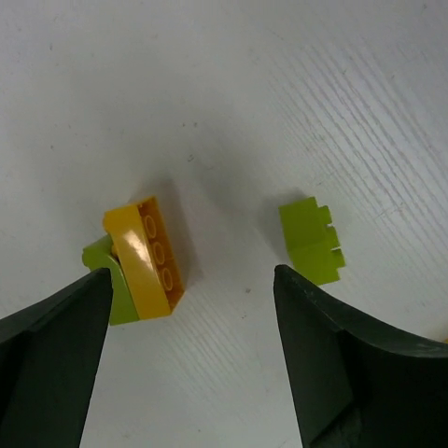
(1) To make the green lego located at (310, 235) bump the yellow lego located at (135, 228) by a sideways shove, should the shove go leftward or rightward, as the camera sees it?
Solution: leftward
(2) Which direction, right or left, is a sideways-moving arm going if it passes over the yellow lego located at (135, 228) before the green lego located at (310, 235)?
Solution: right
